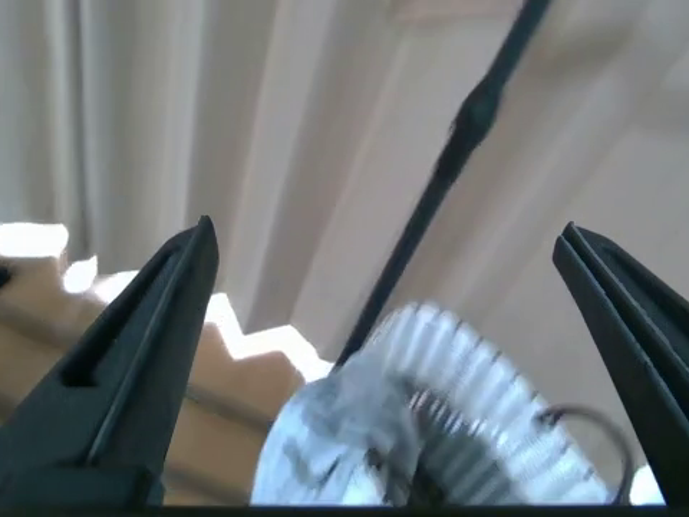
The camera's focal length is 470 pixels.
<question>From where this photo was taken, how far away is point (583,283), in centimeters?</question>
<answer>16.9 cm.</answer>
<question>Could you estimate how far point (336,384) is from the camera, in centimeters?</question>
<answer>49.2 cm.</answer>
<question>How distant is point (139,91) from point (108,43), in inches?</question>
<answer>3.2 in.</answer>
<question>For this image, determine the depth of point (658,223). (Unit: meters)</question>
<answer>0.792 m.</answer>
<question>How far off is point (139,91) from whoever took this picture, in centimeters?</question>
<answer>76.7 cm.</answer>
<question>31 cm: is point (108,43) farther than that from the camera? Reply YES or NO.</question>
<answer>YES.</answer>
